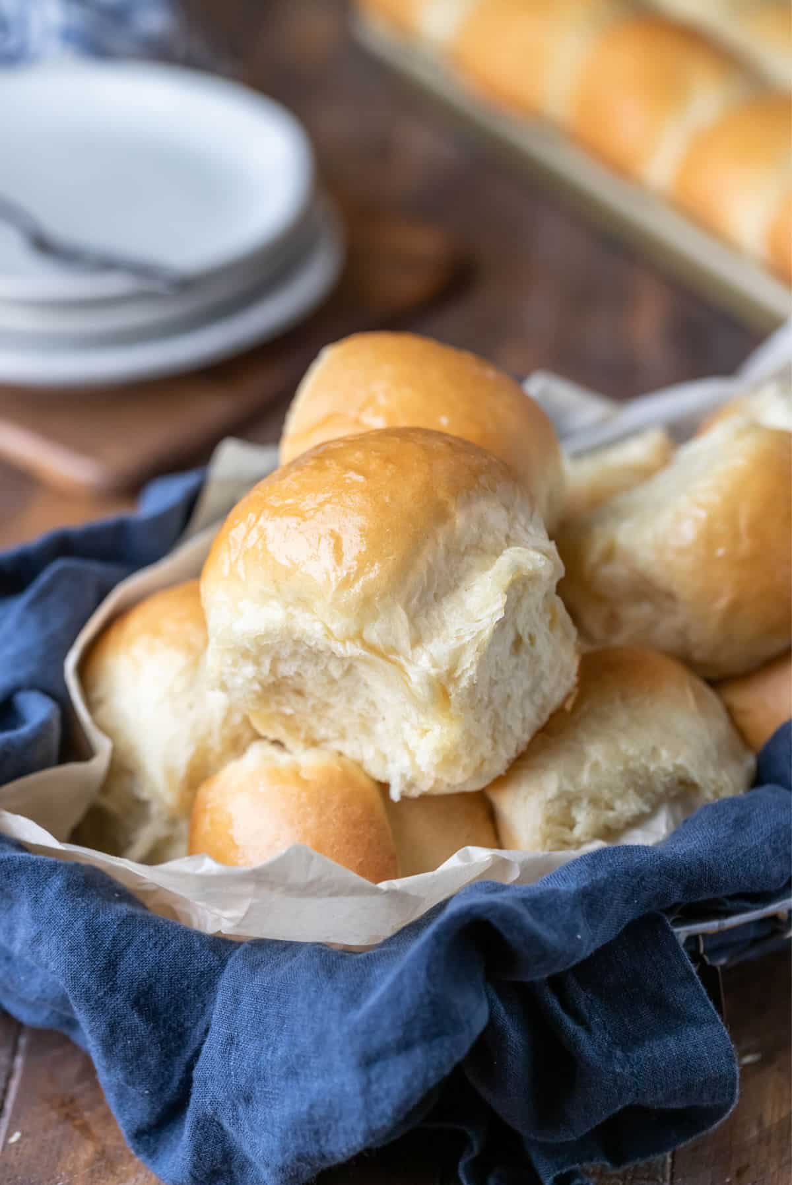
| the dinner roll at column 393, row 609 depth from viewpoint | 33.5 cm |
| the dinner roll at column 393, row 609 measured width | 6.4 cm |
